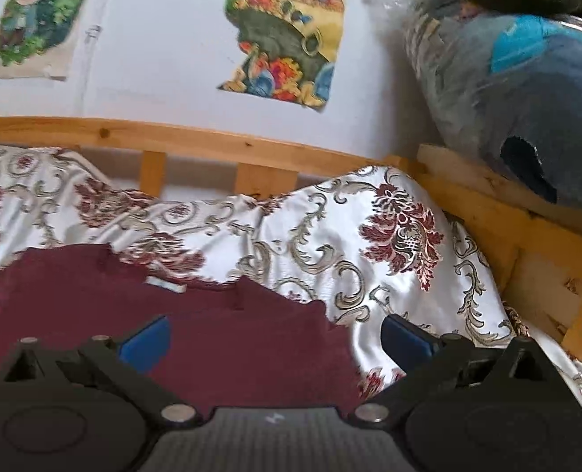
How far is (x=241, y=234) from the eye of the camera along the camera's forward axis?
0.477m

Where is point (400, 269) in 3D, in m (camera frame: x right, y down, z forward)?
(0.145, 0.043, 0.420)

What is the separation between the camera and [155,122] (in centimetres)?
61.0

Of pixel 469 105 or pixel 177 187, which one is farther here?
pixel 177 187

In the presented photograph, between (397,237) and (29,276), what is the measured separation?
492mm

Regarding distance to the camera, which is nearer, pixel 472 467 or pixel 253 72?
pixel 472 467

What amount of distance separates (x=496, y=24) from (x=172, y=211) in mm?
622

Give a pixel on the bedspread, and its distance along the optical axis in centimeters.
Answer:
(361, 249), 44.2 centimeters

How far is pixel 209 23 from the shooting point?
1.869ft

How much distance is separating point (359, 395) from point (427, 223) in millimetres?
319

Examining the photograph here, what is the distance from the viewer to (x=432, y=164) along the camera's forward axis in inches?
25.63

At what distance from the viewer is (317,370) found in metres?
0.282

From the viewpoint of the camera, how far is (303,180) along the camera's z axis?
65.3 centimetres

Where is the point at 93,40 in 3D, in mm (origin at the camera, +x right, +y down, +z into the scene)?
(-411, -419, 520)

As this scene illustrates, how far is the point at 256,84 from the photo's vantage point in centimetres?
63.4

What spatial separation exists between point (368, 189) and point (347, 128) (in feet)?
0.757

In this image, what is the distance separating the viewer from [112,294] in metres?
0.320

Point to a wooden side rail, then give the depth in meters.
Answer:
(539, 231), 0.365 meters

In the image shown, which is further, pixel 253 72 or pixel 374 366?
pixel 253 72
